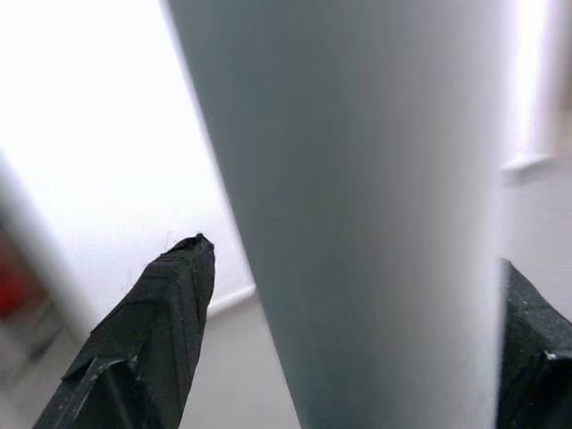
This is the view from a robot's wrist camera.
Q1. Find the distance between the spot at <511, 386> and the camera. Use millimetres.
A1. ~66 millimetres

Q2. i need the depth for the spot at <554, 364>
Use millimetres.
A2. ~61 millimetres

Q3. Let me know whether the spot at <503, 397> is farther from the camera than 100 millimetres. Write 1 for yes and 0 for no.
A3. 0

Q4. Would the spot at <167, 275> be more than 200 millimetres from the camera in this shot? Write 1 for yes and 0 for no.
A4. 0

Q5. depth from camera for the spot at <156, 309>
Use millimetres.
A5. ~70 millimetres

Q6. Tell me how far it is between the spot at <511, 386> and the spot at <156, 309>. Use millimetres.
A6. ~68 millimetres

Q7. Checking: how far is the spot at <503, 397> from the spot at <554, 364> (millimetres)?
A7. ~13 millimetres

